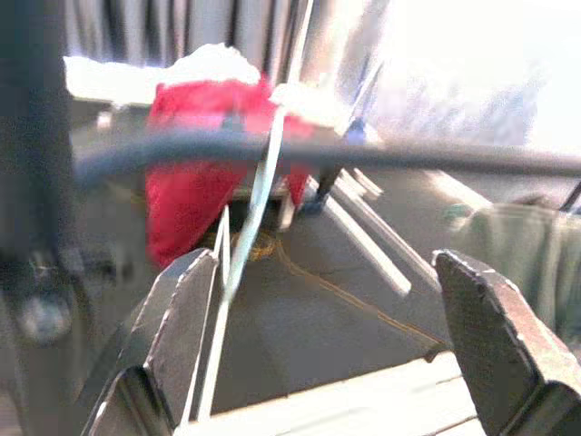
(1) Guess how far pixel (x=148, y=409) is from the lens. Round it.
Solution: 7 cm.
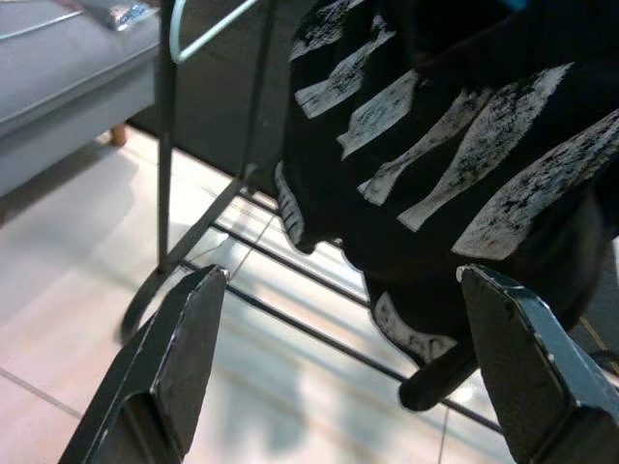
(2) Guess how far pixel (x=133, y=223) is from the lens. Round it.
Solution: 84 cm.
